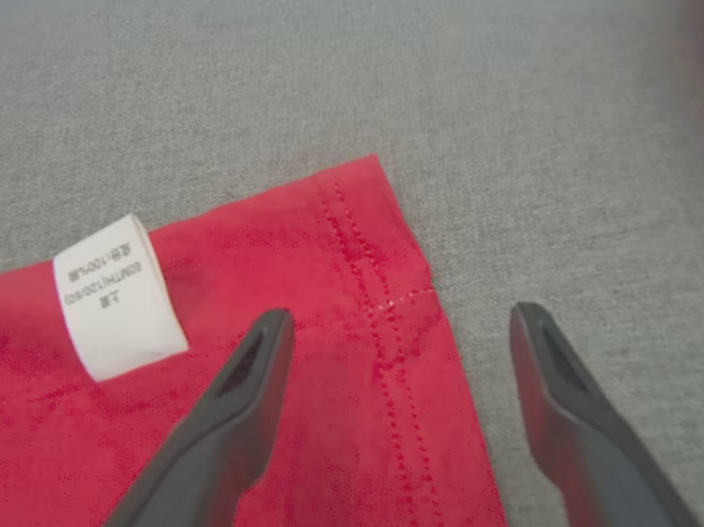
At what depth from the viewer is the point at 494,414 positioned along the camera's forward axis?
11.2 cm

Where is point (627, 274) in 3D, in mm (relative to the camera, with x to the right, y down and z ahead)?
(64, 3, 120)

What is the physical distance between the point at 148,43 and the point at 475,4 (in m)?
0.140

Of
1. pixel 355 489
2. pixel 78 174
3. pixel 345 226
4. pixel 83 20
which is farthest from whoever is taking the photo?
pixel 83 20

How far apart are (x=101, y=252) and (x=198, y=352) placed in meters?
0.031

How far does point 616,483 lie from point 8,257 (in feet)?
0.612

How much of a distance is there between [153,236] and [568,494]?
11.5cm

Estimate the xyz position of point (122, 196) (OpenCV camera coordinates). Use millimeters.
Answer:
(-75, -22, 183)

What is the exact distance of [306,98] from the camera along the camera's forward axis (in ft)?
0.610

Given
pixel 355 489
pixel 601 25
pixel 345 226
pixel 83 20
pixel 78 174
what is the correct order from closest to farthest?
1. pixel 355 489
2. pixel 345 226
3. pixel 601 25
4. pixel 78 174
5. pixel 83 20

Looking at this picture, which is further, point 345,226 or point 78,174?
point 78,174

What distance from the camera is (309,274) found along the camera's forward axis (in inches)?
5.30

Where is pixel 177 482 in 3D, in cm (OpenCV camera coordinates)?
(-2.3, 2.9, 7.3)

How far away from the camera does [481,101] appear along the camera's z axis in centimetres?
16.3

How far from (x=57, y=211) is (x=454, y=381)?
5.77 inches

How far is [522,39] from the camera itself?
17.5 cm

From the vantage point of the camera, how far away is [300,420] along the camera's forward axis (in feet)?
0.387

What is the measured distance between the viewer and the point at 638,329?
0.371 feet

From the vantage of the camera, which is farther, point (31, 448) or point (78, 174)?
point (78, 174)

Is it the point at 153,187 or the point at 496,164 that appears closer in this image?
the point at 496,164

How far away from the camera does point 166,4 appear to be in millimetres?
258

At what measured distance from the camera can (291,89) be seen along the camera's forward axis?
0.630ft

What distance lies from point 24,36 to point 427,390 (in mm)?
273
